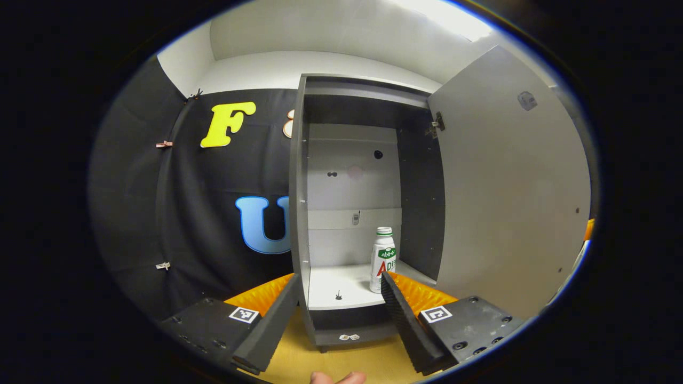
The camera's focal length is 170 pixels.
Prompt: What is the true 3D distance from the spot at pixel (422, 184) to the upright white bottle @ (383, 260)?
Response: 29.2cm

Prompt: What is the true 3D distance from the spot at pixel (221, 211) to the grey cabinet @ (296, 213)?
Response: 58.6cm

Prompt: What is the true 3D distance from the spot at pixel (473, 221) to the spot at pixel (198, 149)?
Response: 113.3cm

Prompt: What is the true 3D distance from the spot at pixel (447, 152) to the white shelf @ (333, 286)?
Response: 50.5cm

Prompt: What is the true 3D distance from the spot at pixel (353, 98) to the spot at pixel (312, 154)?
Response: 28.9cm

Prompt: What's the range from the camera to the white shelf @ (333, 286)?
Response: 41.5cm

